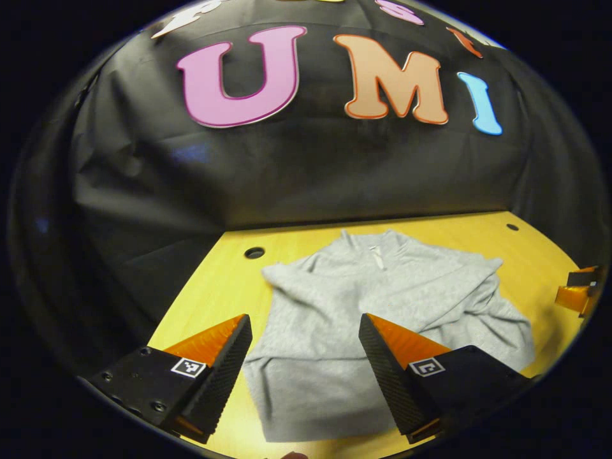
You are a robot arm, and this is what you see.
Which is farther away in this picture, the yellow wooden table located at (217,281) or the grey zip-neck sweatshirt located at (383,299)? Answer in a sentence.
Of the two, the yellow wooden table located at (217,281) and the grey zip-neck sweatshirt located at (383,299), the farther is the yellow wooden table.
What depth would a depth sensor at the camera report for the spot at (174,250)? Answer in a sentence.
The distance from the camera to the spot at (174,250) is 513 mm.
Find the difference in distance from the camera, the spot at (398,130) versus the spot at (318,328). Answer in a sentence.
The offset in depth of the spot at (398,130) relative to the spot at (318,328) is 178 mm.
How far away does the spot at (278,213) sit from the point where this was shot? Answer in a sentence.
The z-distance from the camera to the spot at (278,213) is 531 mm.
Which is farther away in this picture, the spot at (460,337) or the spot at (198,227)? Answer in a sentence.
Of the spot at (460,337) and the spot at (198,227), the one farther from the camera is the spot at (198,227).
